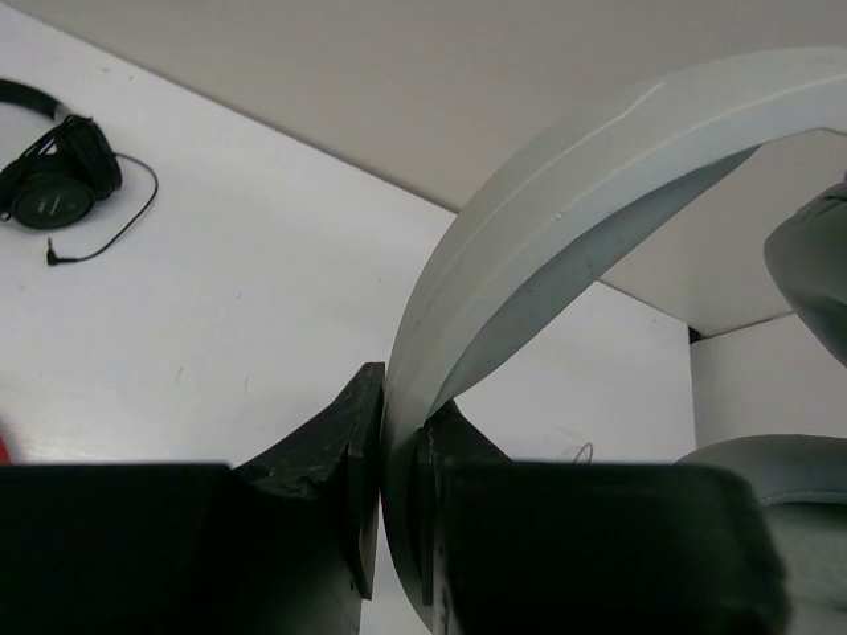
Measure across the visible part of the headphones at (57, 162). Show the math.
Actual size ≈ 11.1 cm
Endpoints: (13, 218), (92, 120)
Size in the image = √((92 - 13)² + (218 - 120)²) = 126 px
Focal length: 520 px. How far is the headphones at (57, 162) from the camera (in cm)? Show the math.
Distance from the camera = focal length × actual size / size in the image = 520 × 11.1 / 126 = 45.8 cm
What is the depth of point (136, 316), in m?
0.50
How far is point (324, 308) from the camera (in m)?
0.60
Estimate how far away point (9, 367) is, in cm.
44.1
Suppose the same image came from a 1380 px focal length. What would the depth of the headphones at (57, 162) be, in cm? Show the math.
Distance from the camera = focal length × actual size / size in the image = 1380 × 11.1 / 126 = 121.6 cm
